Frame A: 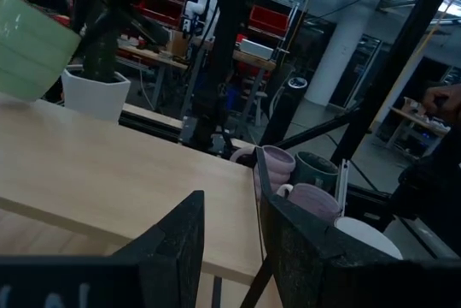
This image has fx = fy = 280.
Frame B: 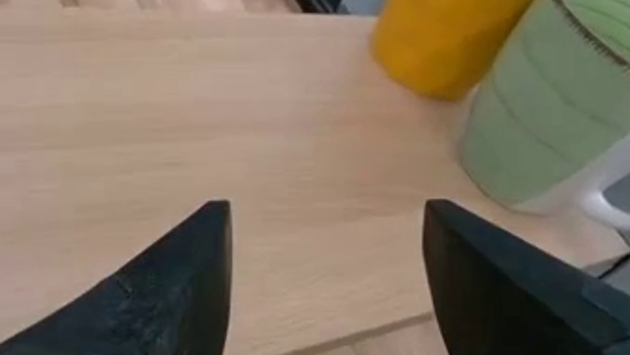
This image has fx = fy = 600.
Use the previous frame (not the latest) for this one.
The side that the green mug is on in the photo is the left.
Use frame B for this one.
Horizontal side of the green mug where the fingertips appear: left
